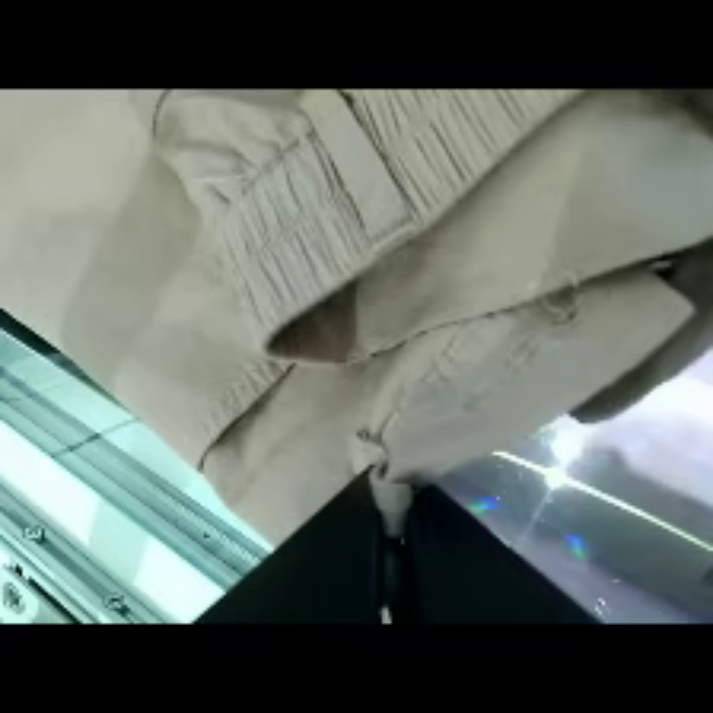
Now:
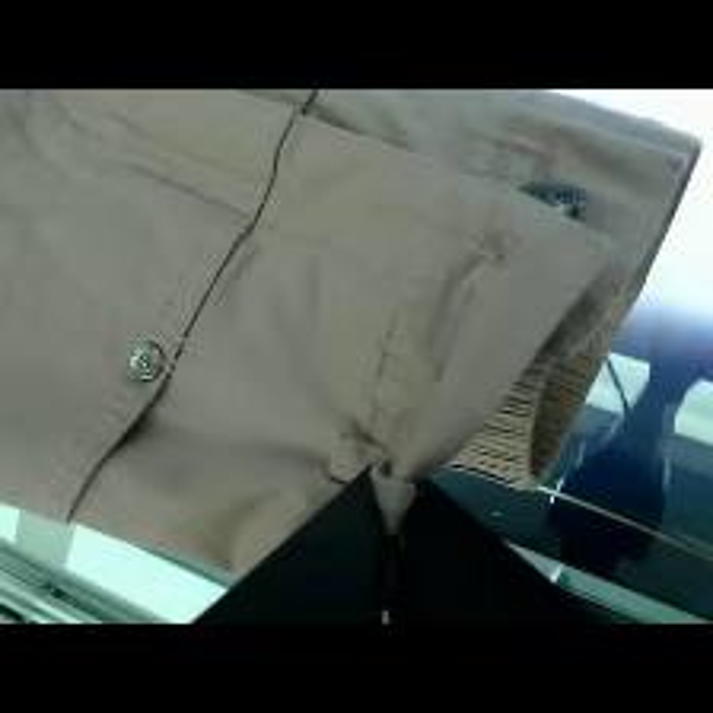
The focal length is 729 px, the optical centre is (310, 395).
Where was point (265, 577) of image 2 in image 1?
on the gripper
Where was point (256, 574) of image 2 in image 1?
on the gripper
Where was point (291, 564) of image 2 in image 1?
on the gripper
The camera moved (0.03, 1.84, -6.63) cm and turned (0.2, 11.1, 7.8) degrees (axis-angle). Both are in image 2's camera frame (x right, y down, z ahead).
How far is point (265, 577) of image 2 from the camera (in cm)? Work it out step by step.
Match in image 1: it moves with the camera, so can't triangulate
Estimated depth ≈ 11.1 cm
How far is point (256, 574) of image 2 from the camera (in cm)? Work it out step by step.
Match in image 1: it moves with the camera, so can't triangulate
Estimated depth ≈ 11.2 cm
